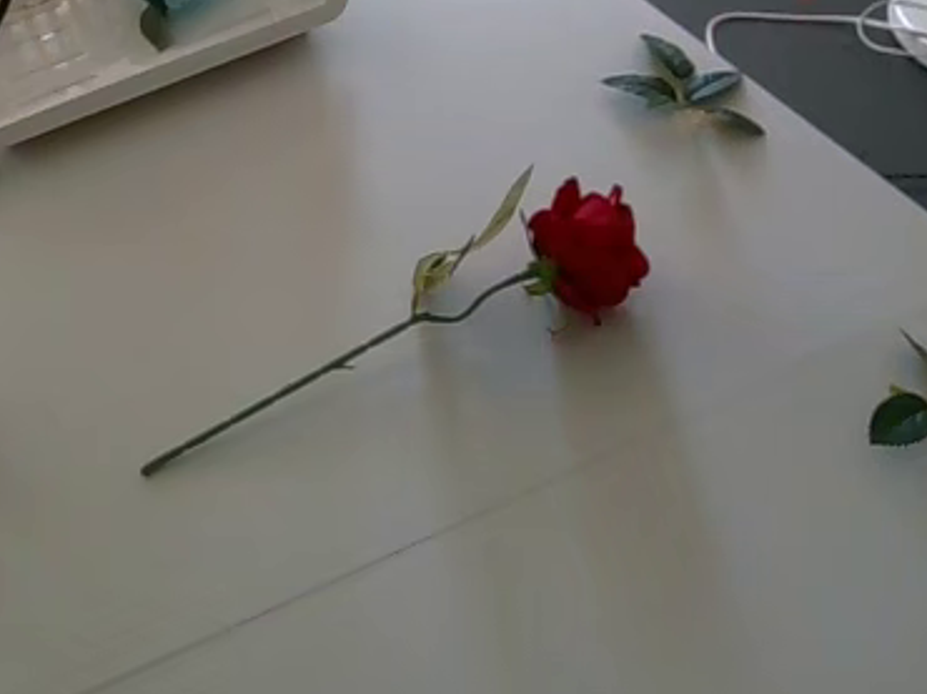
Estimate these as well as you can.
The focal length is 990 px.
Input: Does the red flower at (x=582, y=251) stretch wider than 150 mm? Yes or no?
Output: No.
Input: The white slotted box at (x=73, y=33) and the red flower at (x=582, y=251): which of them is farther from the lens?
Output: The white slotted box.
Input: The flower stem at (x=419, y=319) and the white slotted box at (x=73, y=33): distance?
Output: 518 mm.
